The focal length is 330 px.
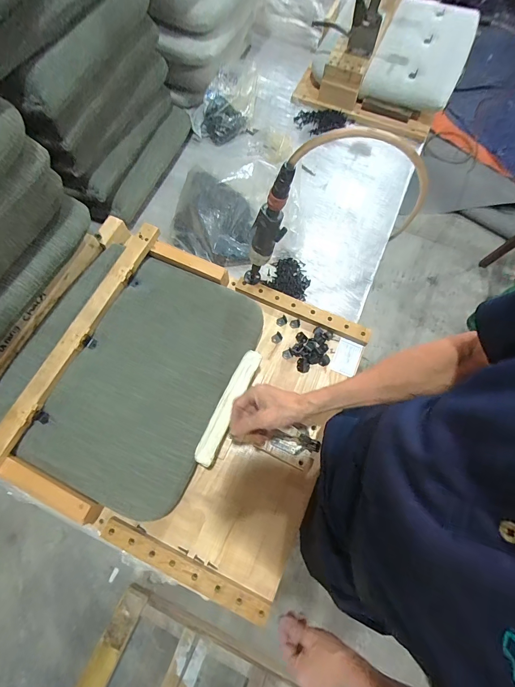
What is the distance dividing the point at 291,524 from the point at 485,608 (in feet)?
1.434

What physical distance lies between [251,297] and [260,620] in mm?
562

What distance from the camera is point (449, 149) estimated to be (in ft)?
5.813

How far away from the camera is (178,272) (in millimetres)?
677

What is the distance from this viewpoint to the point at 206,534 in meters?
0.559

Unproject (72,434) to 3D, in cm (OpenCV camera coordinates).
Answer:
(-31.1, 15.3, 55.2)

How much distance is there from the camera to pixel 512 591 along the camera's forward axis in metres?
0.165

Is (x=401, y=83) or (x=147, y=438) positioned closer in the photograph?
(x=147, y=438)

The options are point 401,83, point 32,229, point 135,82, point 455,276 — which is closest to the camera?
point 32,229

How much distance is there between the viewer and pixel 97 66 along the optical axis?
606 millimetres

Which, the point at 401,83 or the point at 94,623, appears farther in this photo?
the point at 94,623

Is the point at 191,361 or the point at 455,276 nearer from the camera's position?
the point at 191,361

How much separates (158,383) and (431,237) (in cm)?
166.1

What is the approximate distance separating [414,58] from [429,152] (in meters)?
0.957

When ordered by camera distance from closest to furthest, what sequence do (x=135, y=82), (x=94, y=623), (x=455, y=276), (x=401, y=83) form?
(x=135, y=82) → (x=401, y=83) → (x=94, y=623) → (x=455, y=276)

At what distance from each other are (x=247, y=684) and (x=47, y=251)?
1332 millimetres

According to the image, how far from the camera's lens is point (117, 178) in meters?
0.696

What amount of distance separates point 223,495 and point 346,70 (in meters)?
1.030

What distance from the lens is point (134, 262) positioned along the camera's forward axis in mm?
645

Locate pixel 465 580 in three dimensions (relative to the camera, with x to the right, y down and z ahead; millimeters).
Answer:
(120, 136, 189)

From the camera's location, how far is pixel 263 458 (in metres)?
0.603

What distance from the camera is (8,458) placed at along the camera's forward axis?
537 mm

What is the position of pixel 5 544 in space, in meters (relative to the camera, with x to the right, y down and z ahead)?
(-0.903, 0.721, 1.175)
